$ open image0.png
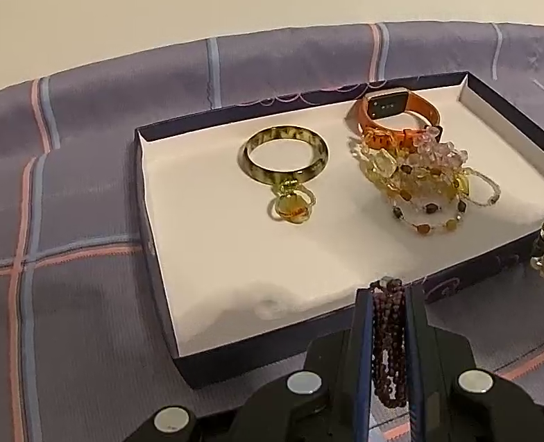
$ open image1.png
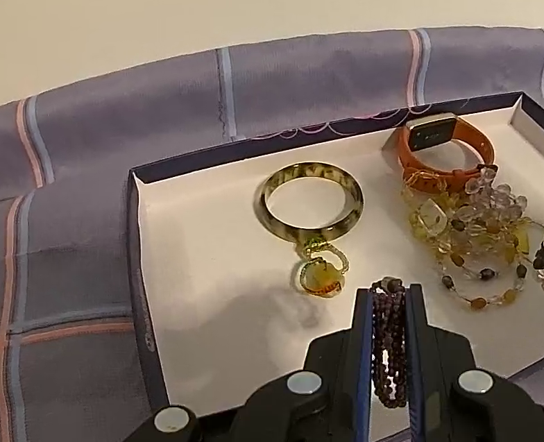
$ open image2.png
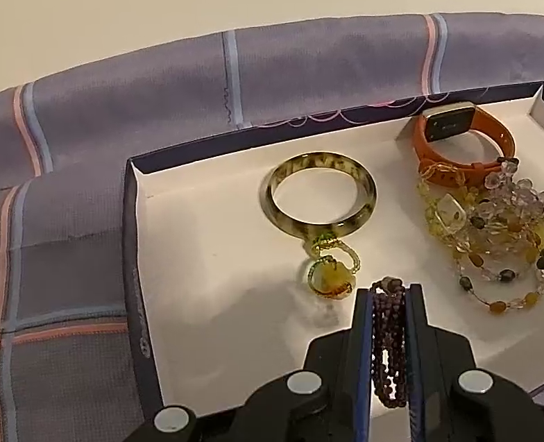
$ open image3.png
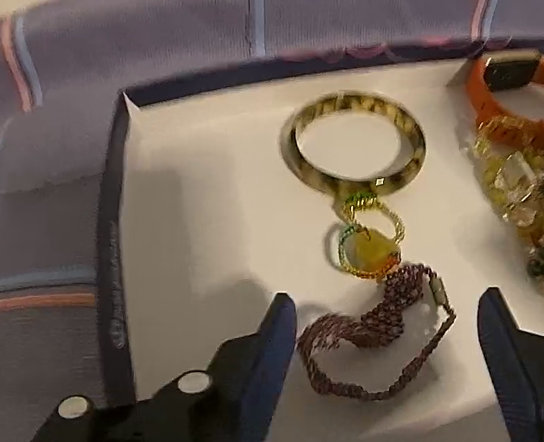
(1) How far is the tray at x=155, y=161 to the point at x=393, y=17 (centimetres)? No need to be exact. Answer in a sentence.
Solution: The tray at x=155, y=161 and the point at x=393, y=17 sit about 19cm from each other.
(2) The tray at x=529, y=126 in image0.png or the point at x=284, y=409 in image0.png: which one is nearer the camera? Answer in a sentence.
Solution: In the comparison between the tray at x=529, y=126 in image0.png and the point at x=284, y=409 in image0.png, the closer to the camera is the point at x=284, y=409 in image0.png.
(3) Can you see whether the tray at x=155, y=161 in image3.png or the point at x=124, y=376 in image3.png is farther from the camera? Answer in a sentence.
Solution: Given the tray at x=155, y=161 in image3.png and the point at x=124, y=376 in image3.png, the farther one from the lens is the tray at x=155, y=161 in image3.png.
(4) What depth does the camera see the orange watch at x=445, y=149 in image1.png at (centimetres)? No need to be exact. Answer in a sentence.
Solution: The distance between the lens and the orange watch at x=445, y=149 in image1.png is 28cm.
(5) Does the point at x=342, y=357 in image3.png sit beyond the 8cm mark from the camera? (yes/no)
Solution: Yes.
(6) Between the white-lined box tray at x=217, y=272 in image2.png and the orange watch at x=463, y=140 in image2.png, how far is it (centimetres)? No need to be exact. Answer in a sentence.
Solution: The orange watch at x=463, y=140 in image2.png and the white-lined box tray at x=217, y=272 in image2.png sit about 18cm from each other.
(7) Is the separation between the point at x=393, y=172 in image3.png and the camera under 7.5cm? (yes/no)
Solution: No.
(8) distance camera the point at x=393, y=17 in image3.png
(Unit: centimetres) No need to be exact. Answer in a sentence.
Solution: From where the picture was taken, the point at x=393, y=17 in image3.png is about 26cm away.
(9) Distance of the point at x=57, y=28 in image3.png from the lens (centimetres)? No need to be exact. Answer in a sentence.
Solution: The estimated depth of the point at x=57, y=28 in image3.png from the camera is 23cm.
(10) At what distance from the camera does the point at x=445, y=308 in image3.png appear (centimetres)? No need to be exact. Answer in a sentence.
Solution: From the lens, the point at x=445, y=308 in image3.png is about 14cm away.
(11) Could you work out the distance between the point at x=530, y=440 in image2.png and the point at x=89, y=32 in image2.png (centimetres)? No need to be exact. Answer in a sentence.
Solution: The Euclidean distance from the point at x=530, y=440 in image2.png to the point at x=89, y=32 in image2.png measures 34cm.
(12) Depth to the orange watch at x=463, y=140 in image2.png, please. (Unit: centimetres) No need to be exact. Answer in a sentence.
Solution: The distance from the camera to the orange watch at x=463, y=140 in image2.png comes out to 27cm.
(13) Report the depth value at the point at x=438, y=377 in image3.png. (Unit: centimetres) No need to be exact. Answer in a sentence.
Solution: The camera is separated from the point at x=438, y=377 in image3.png by 13cm.
